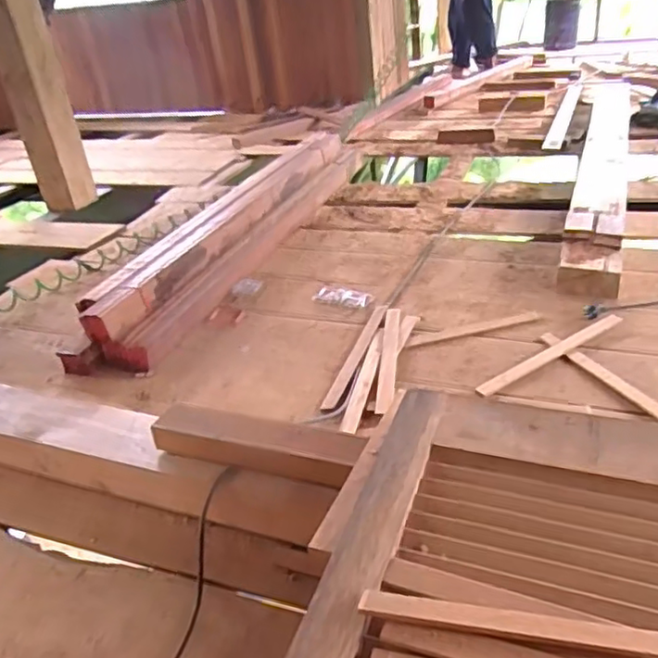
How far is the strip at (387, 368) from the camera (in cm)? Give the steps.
Edges: (393, 308), (383, 415)
True size ≈ 22.3 cm
Apparent size = sqrt((393 - 383)^2 + (415 - 308)^2) = 107 px
Focal length ≈ 620 px
Distance from the camera = focal length * true size / apparent size = 620 * 22.3 / 107 = 129.2 cm
